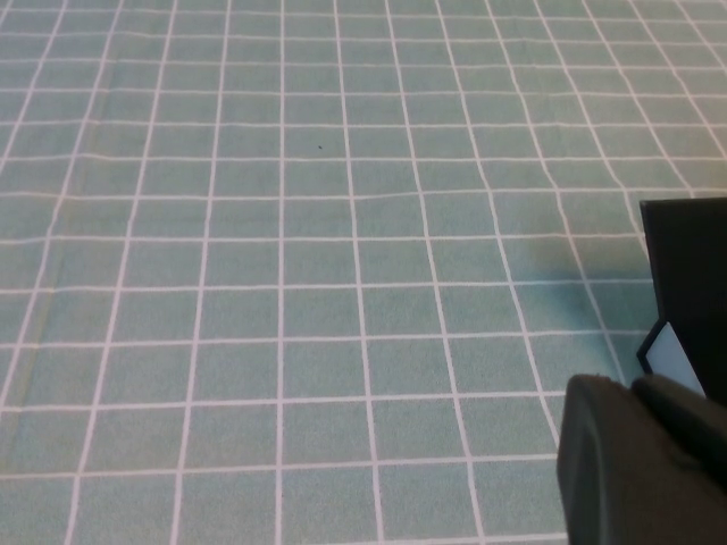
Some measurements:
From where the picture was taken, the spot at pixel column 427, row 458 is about 34.1 cm away.
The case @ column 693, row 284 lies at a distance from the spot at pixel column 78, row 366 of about 32.1 cm.
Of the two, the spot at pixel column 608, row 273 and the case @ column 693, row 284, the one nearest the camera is the case @ column 693, row 284.
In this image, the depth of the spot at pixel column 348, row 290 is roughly 40.6 cm.
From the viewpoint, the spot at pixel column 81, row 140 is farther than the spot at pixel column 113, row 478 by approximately 15.2 cm.
